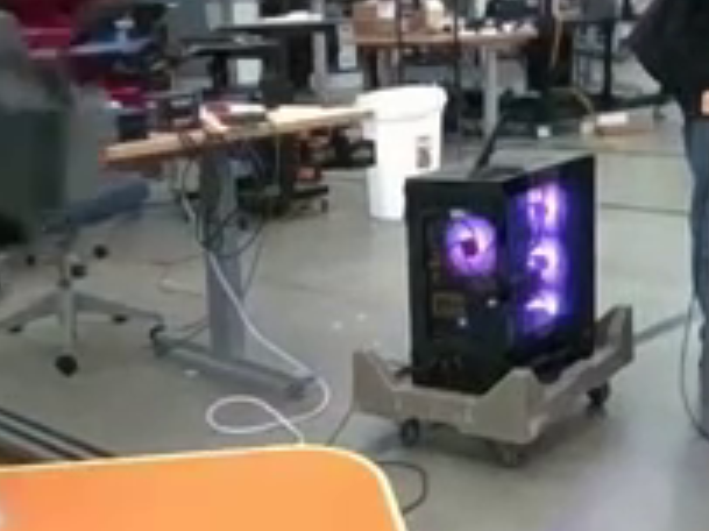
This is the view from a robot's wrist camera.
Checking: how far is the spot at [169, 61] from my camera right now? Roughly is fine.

3.3 m

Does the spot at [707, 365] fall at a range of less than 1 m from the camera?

nope

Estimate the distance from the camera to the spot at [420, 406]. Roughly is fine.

2.4 m

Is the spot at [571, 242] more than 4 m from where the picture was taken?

nope

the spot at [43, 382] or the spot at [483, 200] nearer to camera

the spot at [483, 200]

